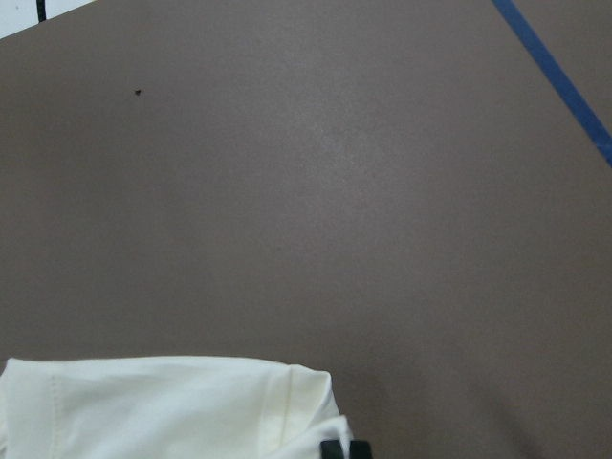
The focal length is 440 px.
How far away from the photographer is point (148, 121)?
25.4 cm

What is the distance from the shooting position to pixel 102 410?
0.650 feet

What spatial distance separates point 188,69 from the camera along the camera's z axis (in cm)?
26.2

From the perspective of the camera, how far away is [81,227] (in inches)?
9.32

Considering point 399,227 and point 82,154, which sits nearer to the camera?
point 399,227

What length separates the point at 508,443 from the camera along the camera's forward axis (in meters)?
0.190

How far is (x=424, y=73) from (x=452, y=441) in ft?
0.618

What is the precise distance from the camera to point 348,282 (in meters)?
0.216

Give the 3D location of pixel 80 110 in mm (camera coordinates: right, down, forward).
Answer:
(-133, -69, 260)

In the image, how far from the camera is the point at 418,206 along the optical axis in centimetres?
22.5

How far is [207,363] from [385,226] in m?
0.108

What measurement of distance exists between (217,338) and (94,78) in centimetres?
17.5

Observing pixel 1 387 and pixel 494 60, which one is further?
pixel 494 60

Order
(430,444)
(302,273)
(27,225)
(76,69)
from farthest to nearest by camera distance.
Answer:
(76,69) > (27,225) > (302,273) > (430,444)

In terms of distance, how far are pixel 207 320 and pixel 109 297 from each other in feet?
0.172

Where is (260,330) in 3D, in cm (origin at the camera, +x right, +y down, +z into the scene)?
(-2.2, 4.9, 21.2)

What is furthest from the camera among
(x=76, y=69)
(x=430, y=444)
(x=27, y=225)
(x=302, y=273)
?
(x=76, y=69)

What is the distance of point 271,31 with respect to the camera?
0.872 ft

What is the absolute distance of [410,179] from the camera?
23.0 cm

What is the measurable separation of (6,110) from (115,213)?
4.06 inches

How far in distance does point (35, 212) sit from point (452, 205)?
0.223m

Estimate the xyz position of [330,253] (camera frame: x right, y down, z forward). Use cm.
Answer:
(1.2, 1.3, 22.1)
